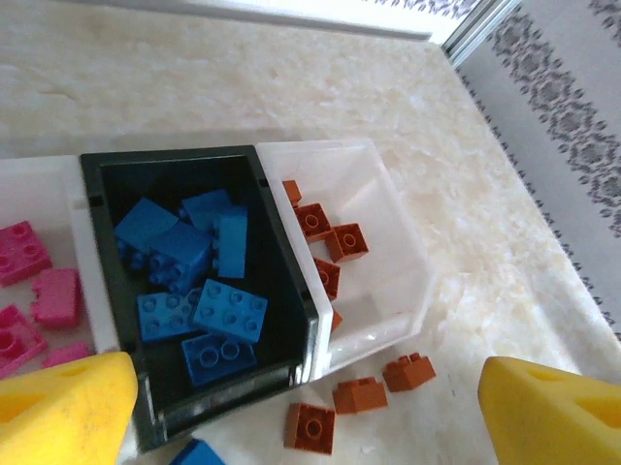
> Seen from the camera, does reaching the pink brick @ 56,307 from its right put the hand between the blue lego @ 229,310 and the pink brick @ 56,307?
Yes
> After a horizontal mirror of the image, is the orange-brown lego @ 309,428 found to the right or left of the blue brick @ 214,356?
Left
> Working leftmost-first in the camera view, which should be grasped before the other, the blue brick @ 214,356 or the orange-brown lego @ 309,428?
The blue brick
> If objects were handed over in order from the top of the image to the bottom, which of the pink brick @ 56,307 or the orange-brown lego @ 309,428 would be handed over last?
The orange-brown lego
> After the wrist spins the camera half a turn around its viewing axis, where would the blue lego @ 229,310 be relative to the pink brick @ 56,307: right or left?
Left
